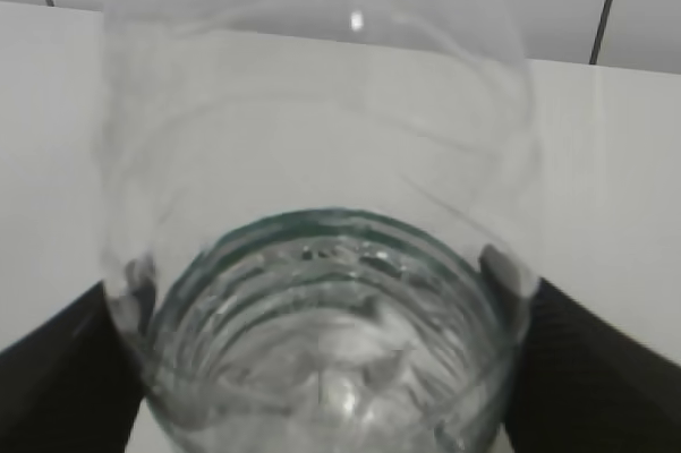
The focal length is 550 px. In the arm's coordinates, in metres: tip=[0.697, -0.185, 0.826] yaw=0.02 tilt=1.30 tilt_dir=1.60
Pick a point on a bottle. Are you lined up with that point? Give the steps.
Bottle: at (318, 142)
Spot straight below the gripper: (323, 421)
Gap right in the picture ~ 0.002 m
Gap up in the picture ~ 0.151 m
Picture right, in the arm's axes = (cos(yaw), sin(yaw)) = (cos(0.02), sin(0.02)) = (1.000, 0.020)
Picture up, in the arm's axes = (-sin(yaw), cos(yaw)) = (-0.020, 1.000)
Move = gap right * picture right + gap up * picture up = 0.002 * (1.000, 0.020) + 0.151 * (-0.020, 1.000) = (-0.001, 0.151) m
Target = tip + move = (0.697, -0.185) + (-0.001, 0.151) = (0.696, -0.034) m
Distance to move = sqrt((-0.001)**2 + 0.151**2) = 0.151 m
Lined up (within 0.02 m)? 0.151 >= 0.02, so no
